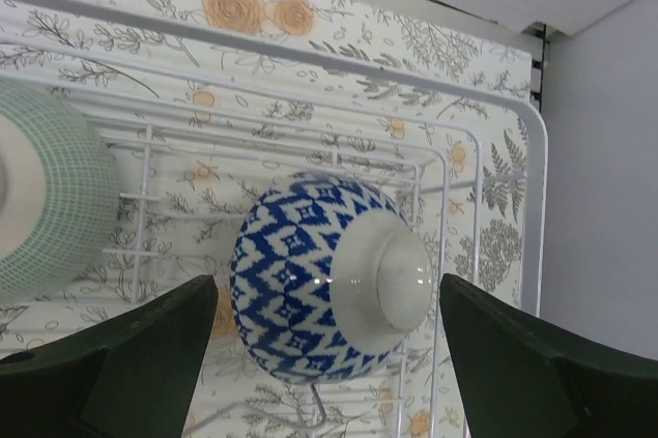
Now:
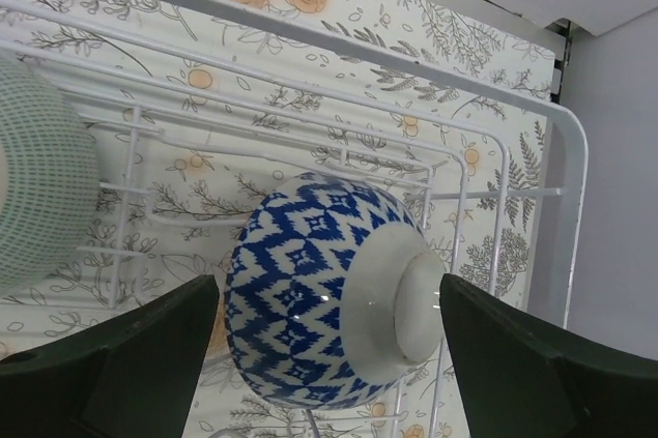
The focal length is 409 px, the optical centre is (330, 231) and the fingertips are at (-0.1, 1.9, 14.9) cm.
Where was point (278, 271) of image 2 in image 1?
[274, 255]
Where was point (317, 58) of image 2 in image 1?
[307, 74]
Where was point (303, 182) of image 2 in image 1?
[295, 180]
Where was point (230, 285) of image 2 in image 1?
[234, 270]
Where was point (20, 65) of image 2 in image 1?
[50, 96]
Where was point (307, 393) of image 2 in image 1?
[306, 363]
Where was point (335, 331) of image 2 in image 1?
[326, 304]
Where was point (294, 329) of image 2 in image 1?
[291, 303]
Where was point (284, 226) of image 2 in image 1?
[278, 216]
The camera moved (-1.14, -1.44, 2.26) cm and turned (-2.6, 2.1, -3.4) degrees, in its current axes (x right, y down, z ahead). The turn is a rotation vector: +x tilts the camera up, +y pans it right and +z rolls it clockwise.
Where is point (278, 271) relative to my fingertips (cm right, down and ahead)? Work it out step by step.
Same point in image 1: (274, 255)
Lens distortion: small
Without the rotation = (274, 255) rotated by (2.6, -2.1, 3.4) degrees = (258, 233)
Shift in y = 233 - 271 = -38 px
Pixels from centre = 233 - 231 = 2 px
Depth = (focal length * move down - pixels from centre * move ahead) / shift = (409 * (-1.44) - 2 * 2.26) / (-38) = (-588.96 - 4.52) / (-38) = -593.48 / (-38) = 15.6 cm
Right of the camera = (x - centre x) * depth / focal length = (278 - 330) * 15.6 / 409 = -2.0 cm
Down from the camera = (y - centre y) * depth / focal length = (271 - 231) * 15.6 / 409 = 1.5 cm
From the fingertips = (right, down, depth) - fingertips = (-2.0, 1.5, 15.6) - (-0.1, 1.9, 14.9) = (-1.9, -0.4, 0.7) cm
If I closed now, would that point be between the fingertips? maybe
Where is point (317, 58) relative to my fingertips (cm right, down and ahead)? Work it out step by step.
Same point in image 1: (307, 74)
Lens distortion: small
Without the rotation = (307, 74) rotated by (2.6, -2.1, 3.4) degrees = (301, 50)
Shift in x = 301 - 317 = -16 px
Pixels from centre = 301 - 330 = -29 px
Depth = (focal length * move right - pixels from centre * move ahead) / shift = (409 * (-1.14) - (-29) * 2.26) / (-16) = (-466.26 - (-65.54)) / (-16) = -400.72 / (-16) = 25.0 cm
Right of the camera = (x - centre x) * depth / focal length = (317 - 330) * 25.0 / 409 = -0.8 cm
Down from the camera = (y - centre y) * depth / focal length = (58 - 231) * 25.0 / 409 = -10.6 cm
From the fingertips = (right, down, depth) - fingertips = (-0.8, -10.6, 25.0) - (-0.1, 1.9, 14.9) = (-0.7, -12.5, 10.1) cm
If I closed now, would that point be between the fingertips? no
